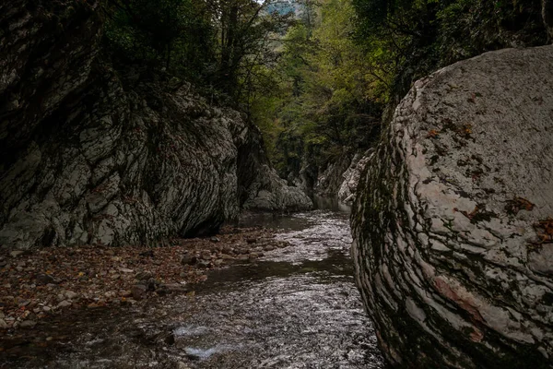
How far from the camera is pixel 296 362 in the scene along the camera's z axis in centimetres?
360

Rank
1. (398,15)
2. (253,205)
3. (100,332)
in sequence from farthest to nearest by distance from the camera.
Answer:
1. (253,205)
2. (398,15)
3. (100,332)

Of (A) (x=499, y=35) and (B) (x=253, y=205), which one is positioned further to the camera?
(B) (x=253, y=205)

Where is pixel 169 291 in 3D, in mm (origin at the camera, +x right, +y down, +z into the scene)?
(-1745, 1730, 5816)

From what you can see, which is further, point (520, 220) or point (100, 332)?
point (100, 332)

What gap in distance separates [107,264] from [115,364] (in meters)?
3.45

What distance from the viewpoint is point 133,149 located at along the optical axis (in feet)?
31.6

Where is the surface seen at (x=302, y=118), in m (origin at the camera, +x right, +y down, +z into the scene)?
(3.06, -7.69, 41.75)

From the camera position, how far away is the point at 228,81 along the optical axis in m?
19.8

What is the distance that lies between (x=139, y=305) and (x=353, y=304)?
3.10 meters

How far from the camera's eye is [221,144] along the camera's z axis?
1434cm

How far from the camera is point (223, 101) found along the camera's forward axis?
1812 centimetres

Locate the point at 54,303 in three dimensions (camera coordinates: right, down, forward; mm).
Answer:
(-3020, 1626, 4875)

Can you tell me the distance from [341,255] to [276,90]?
580 inches

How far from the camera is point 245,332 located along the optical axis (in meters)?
4.32

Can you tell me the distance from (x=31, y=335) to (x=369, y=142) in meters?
33.0

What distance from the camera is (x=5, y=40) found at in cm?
535

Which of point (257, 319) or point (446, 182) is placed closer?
point (446, 182)

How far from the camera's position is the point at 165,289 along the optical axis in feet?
19.2

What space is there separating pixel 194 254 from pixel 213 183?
13.3 feet

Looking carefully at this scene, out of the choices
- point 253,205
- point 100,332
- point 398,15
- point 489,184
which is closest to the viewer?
point 489,184

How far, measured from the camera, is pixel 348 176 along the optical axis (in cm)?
3191

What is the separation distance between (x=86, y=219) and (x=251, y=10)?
15632 millimetres
